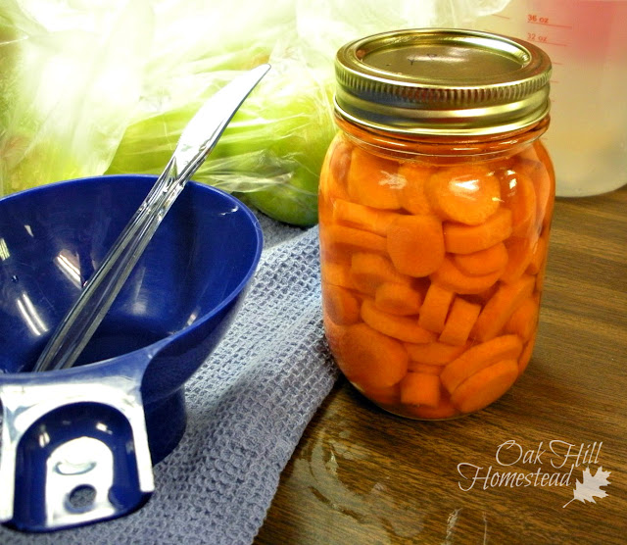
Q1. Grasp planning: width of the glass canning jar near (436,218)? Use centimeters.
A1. 7.9 centimeters.

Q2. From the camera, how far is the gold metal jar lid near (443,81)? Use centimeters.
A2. 34.4 centimeters.

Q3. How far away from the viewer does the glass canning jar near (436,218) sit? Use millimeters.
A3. 359 millimeters.

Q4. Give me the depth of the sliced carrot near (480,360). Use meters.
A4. 0.383 meters.

